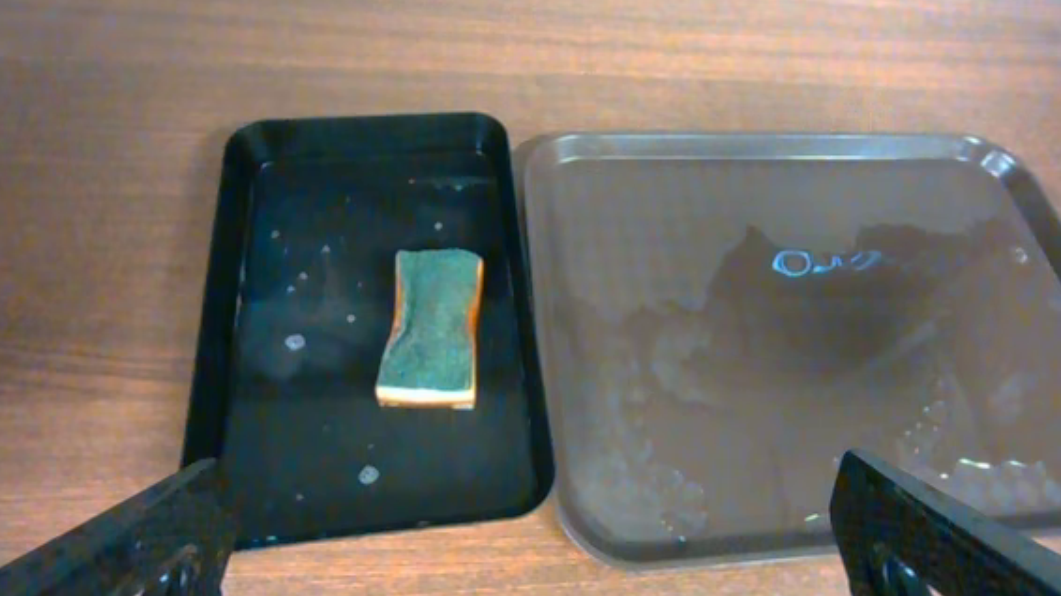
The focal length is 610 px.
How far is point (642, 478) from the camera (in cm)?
35.3
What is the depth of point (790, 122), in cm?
50.8
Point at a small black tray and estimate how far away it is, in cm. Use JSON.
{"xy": [313, 313], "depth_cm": 38.1}
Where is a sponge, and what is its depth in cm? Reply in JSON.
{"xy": [433, 328], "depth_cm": 35.4}
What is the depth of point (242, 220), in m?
0.400
